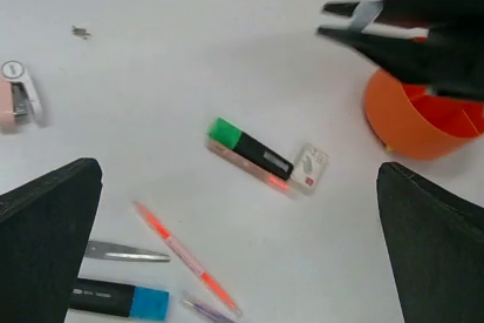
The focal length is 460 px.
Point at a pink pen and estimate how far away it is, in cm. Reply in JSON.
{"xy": [152, 221], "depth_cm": 45.0}
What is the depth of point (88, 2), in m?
0.540
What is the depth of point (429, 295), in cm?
10.5
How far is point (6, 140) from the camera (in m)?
0.438
